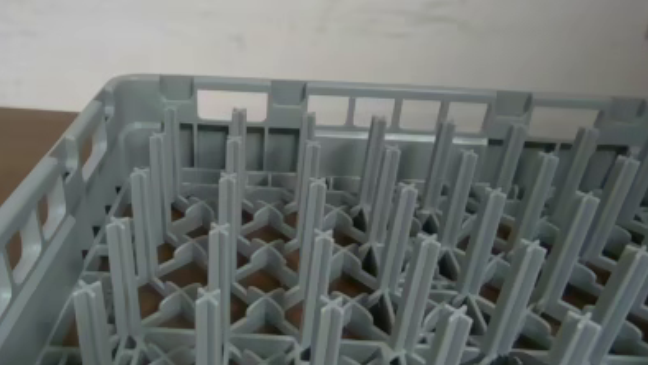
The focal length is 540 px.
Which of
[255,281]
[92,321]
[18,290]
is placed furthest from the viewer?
[255,281]

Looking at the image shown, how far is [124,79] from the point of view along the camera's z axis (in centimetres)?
42.9

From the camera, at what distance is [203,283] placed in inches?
13.99

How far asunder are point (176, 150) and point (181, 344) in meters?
0.192

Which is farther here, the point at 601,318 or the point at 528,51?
the point at 528,51

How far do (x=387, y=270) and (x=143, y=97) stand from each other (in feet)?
0.807

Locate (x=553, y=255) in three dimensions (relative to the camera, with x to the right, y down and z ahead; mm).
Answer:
(148, 48, 377)

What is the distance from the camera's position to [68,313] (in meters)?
0.306

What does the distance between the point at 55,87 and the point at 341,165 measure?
13.87 inches

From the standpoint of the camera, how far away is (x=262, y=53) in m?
0.574

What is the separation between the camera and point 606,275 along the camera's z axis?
0.432 m

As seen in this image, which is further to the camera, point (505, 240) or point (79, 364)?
point (505, 240)

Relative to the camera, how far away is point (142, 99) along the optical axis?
438 mm

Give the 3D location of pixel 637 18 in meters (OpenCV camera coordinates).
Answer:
(0.303, -0.161, 0.573)

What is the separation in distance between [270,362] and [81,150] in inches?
7.94

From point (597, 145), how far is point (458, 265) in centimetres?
19.4

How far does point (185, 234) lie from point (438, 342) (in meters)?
0.224

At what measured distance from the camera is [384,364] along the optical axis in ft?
1.013

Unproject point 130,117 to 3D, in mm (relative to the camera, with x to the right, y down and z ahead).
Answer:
(-166, -56, 439)

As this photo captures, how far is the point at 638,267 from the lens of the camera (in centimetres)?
29.7

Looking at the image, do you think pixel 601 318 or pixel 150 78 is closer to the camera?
pixel 601 318

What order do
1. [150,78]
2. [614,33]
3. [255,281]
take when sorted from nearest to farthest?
[255,281] < [150,78] < [614,33]

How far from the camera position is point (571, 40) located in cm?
58.2
